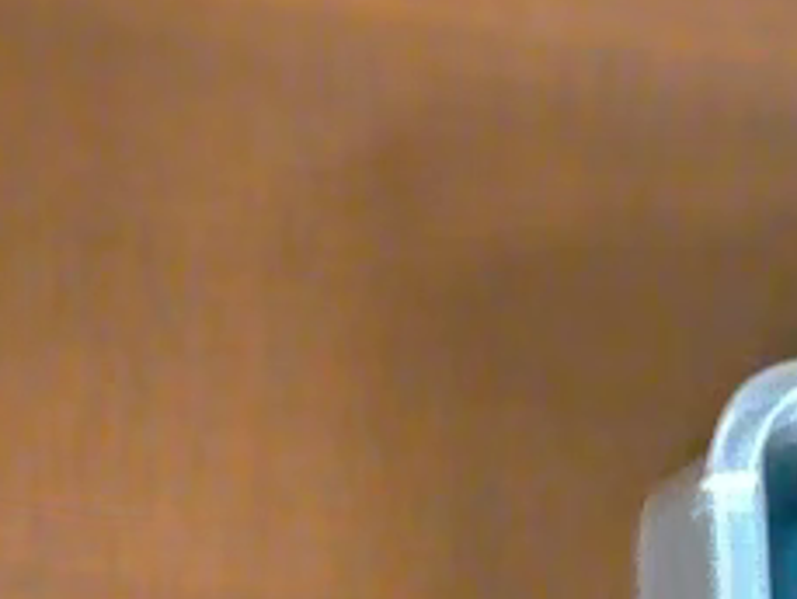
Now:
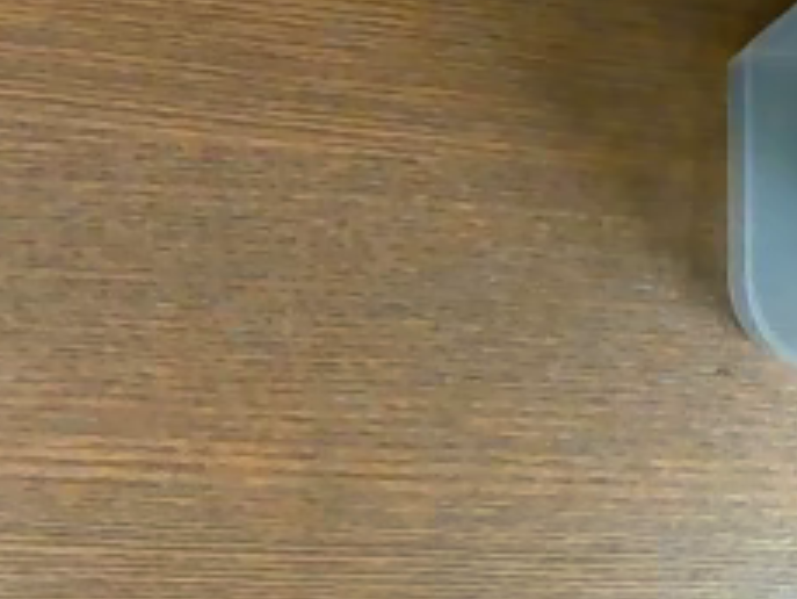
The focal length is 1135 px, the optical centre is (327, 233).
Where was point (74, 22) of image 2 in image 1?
out of view
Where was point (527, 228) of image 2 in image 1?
out of view
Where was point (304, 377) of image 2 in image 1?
out of view
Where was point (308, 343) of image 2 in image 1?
out of view
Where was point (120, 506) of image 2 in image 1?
out of view
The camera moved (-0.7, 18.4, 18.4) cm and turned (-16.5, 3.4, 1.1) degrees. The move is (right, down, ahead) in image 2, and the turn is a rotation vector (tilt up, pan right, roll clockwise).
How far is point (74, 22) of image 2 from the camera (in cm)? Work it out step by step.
Same point in image 1: out of view, so can't triangulate
Estimated depth ≈ 23.8 cm
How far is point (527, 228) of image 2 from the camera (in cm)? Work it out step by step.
Same point in image 1: out of view, so can't triangulate
Estimated depth ≈ 24.4 cm
